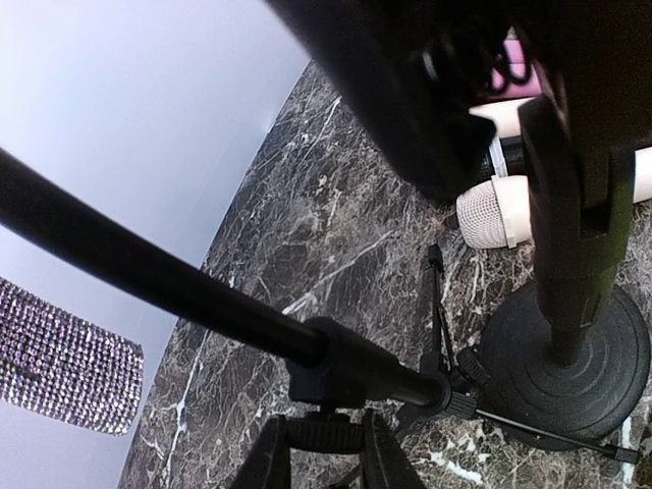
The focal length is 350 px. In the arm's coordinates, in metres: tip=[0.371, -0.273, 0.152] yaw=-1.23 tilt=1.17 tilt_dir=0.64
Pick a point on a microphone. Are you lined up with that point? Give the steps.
Microphone: at (68, 371)
Spot straight below the gripper: (453, 442)
Offset right in the picture ≈ -0.053 m
Offset up in the picture ≈ 0.008 m
Picture right, in the arm's axes = (cos(yaw), sin(yaw)) = (cos(-1.23), sin(-1.23)) = (0.334, -0.942)
Picture up, in the arm's axes = (-sin(yaw), cos(yaw)) = (0.942, 0.334)
Move = offset right · picture right + offset up · picture up = -0.053 · (0.334, -0.942) + 0.008 · (0.942, 0.334) = (-0.010, 0.053) m
New position = tip + move = (0.371, -0.273) + (-0.010, 0.053) = (0.361, -0.220) m
Length of the move = √((-0.010)² + 0.053²) = 0.054 m
Lined up (within 0.02 m)? 0.054 ≥ 0.02, so no
